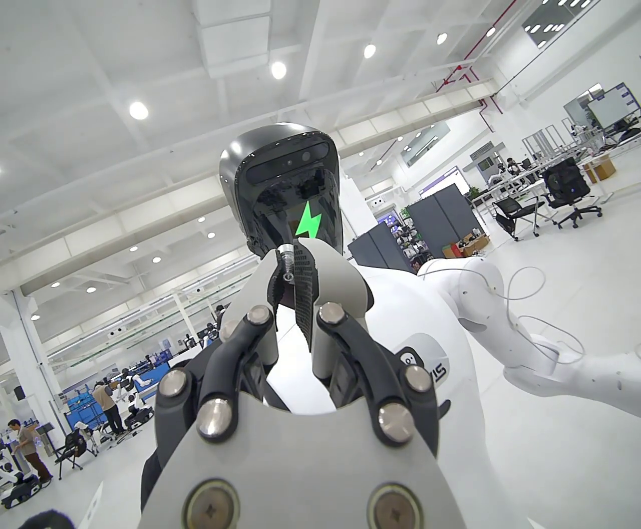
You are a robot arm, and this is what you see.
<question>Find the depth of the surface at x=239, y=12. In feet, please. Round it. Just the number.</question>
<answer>8</answer>
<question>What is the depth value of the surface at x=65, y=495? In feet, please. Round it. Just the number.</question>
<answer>9</answer>
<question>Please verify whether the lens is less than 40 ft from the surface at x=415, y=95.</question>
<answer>yes</answer>
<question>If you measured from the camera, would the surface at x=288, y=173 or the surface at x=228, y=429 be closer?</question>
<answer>surface at x=228, y=429</answer>
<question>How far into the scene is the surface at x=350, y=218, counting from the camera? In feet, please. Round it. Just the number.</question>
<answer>15</answer>
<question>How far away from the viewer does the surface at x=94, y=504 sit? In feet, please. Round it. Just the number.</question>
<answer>8</answer>
